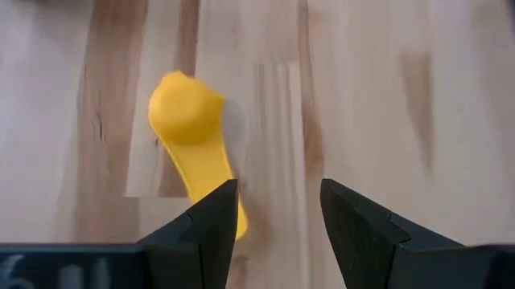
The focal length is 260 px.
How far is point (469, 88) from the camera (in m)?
0.244
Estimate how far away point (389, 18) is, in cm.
25.4
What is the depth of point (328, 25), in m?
0.243
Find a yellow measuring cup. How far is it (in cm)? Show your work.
Position in the image: (185, 105)
Edges: (165, 147), (220, 118)
Size in the image = sqrt((220 - 165)^2 + (147 - 118)^2) = 62 px
Real size: about 4.7 cm
Distance = focal length * real size / size in the image = 260 * 4.7 / 62 = 19.7 cm
